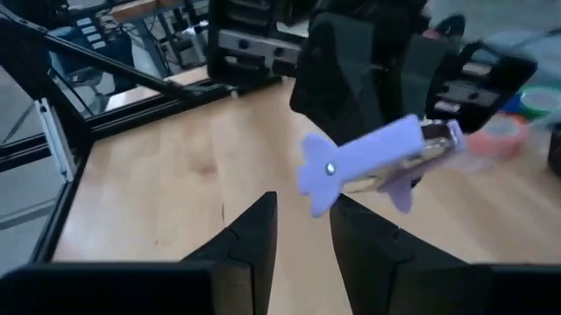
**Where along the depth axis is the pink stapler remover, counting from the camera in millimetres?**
92 millimetres

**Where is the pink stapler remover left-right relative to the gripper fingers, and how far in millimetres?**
Right: 30 millimetres

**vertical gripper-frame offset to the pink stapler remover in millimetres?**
Up: 26 millimetres

